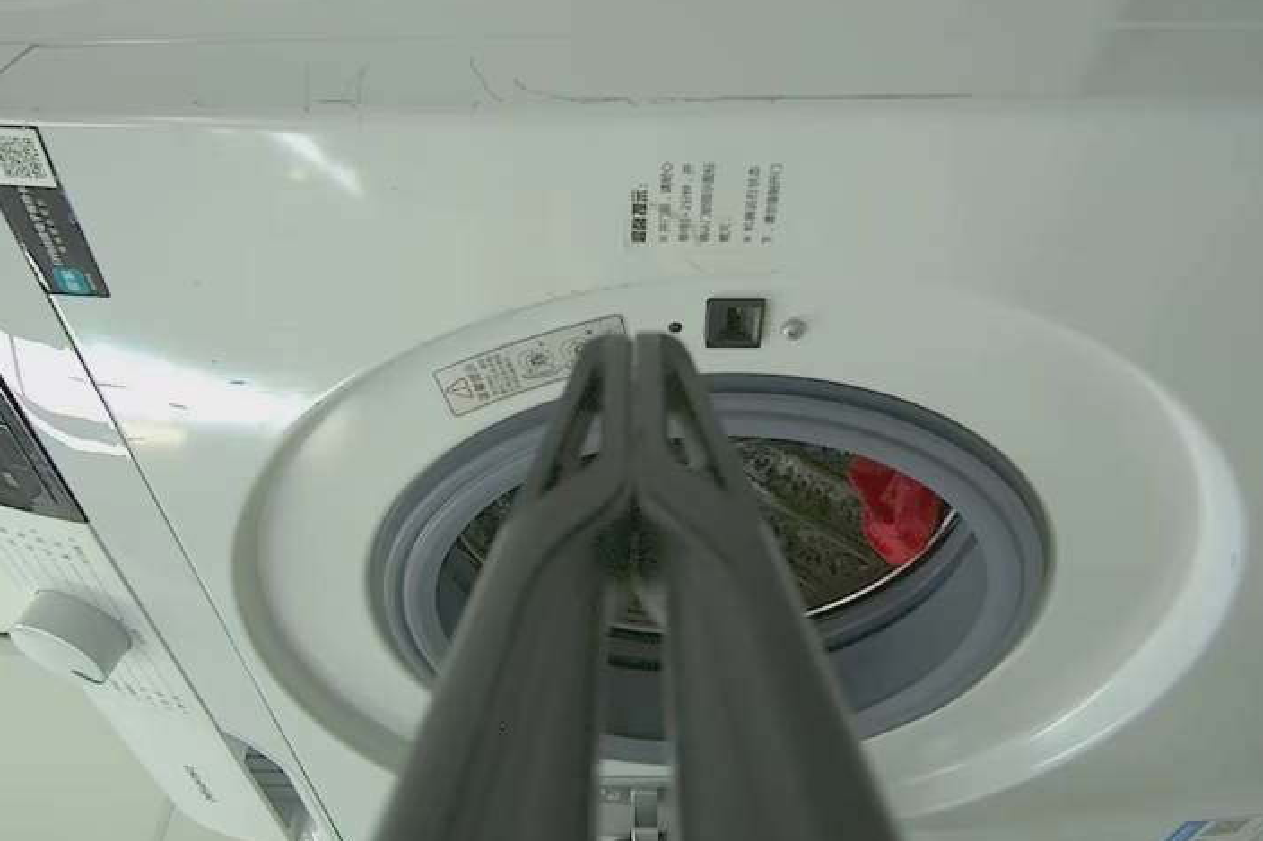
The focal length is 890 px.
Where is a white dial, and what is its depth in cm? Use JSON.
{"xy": [74, 639], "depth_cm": 43.5}
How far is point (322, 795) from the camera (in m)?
0.566
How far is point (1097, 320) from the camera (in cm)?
30.6
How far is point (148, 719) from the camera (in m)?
0.520
